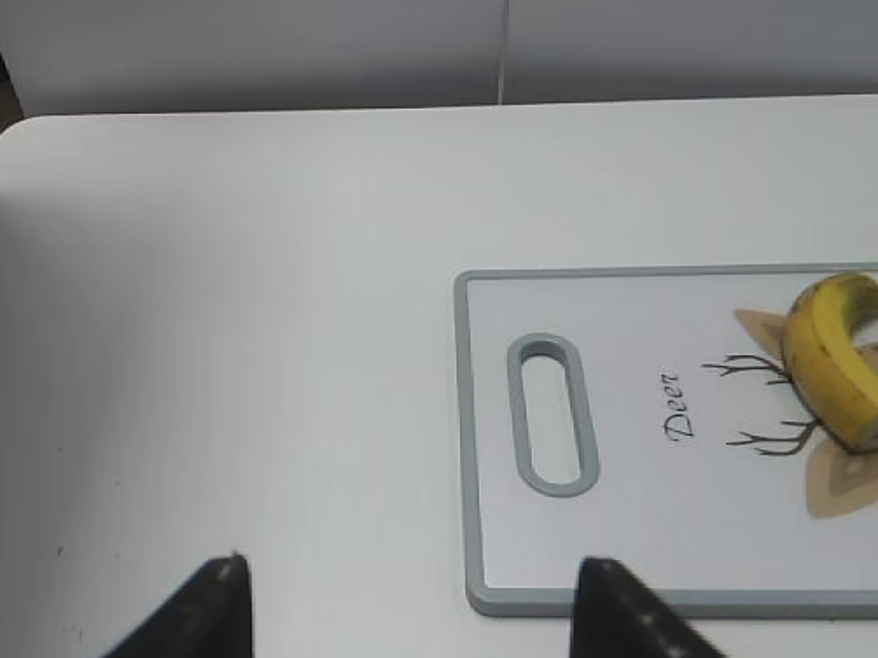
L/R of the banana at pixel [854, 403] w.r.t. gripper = Right
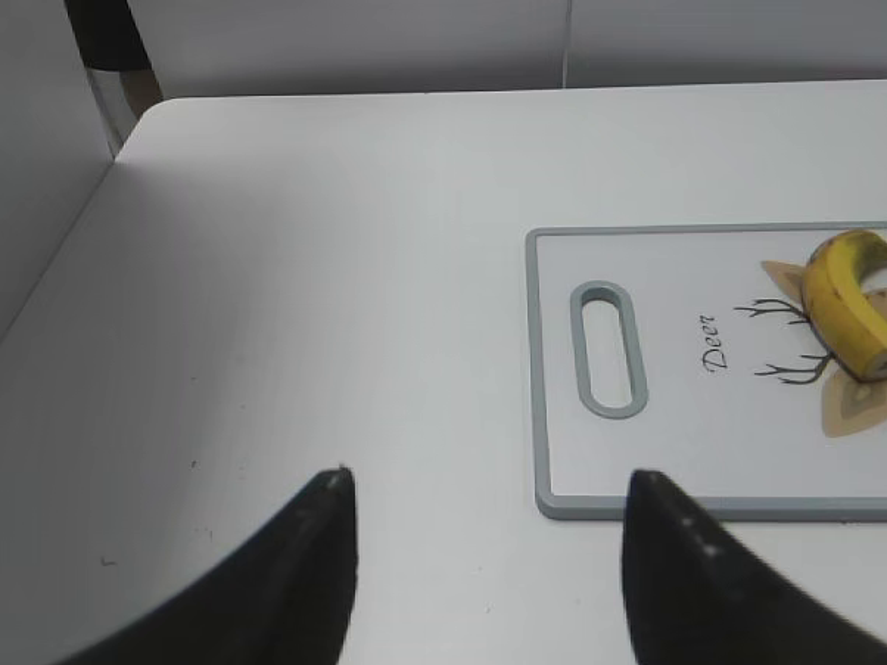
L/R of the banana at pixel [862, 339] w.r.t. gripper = Right
